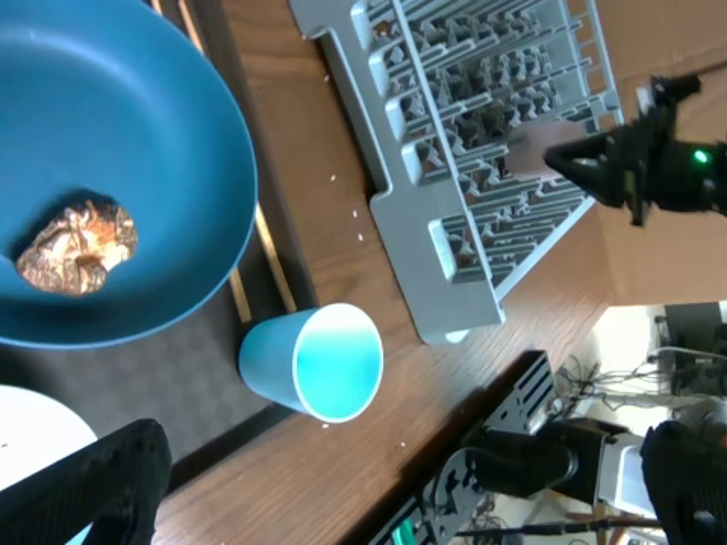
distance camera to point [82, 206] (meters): 0.292
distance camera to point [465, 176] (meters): 0.550
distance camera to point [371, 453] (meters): 0.451
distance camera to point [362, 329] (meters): 0.349
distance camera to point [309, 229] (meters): 0.429
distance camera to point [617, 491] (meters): 0.398
